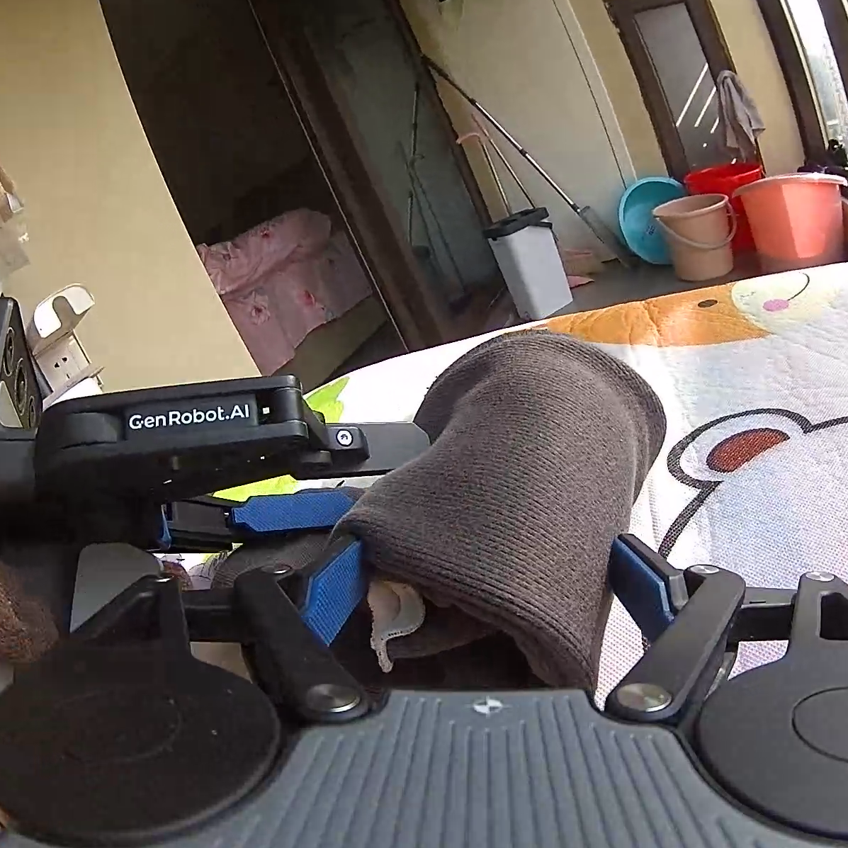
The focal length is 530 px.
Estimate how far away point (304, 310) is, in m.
1.98
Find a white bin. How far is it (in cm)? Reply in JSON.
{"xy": [523, 244], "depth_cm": 183.1}
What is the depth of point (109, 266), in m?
0.68
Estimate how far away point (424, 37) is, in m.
1.87
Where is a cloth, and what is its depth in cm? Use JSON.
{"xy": [739, 122], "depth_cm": 173.6}
